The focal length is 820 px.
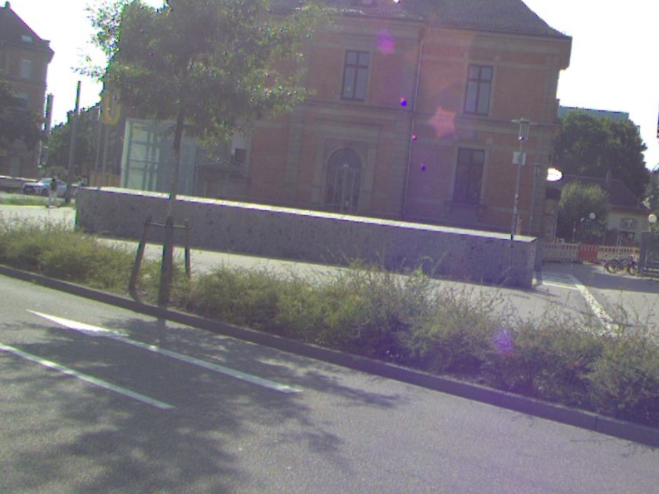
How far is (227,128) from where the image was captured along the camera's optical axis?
13825 millimetres

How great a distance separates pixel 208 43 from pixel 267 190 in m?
30.7

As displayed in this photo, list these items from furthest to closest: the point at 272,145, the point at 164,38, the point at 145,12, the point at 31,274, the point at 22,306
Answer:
the point at 272,145 → the point at 31,274 → the point at 145,12 → the point at 164,38 → the point at 22,306

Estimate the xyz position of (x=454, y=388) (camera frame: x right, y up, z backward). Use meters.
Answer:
(1.27, -1.38, -8.23)

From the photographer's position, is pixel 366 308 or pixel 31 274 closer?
pixel 366 308

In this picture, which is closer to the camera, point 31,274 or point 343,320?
point 343,320

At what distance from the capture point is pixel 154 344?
947cm

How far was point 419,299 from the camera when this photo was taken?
1036 centimetres

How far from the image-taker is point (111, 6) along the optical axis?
44.2 ft

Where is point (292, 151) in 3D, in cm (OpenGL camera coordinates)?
(-172, 461, -4185)

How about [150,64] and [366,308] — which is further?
[150,64]

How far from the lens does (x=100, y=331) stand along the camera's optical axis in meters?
9.82

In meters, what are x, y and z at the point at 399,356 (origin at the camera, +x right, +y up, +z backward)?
(0.81, -1.21, -9.35)

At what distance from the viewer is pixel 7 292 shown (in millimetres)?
12603

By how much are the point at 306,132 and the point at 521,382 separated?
3440cm

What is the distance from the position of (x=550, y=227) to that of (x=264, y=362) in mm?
41669

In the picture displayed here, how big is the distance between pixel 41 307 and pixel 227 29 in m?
4.93

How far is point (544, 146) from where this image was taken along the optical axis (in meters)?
39.3

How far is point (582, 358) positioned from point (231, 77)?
20.7 feet

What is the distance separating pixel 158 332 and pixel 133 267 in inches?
191

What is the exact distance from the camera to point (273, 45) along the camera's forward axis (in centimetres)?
1317

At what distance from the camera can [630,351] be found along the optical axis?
7719 mm

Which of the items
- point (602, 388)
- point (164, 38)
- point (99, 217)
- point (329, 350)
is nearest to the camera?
point (602, 388)
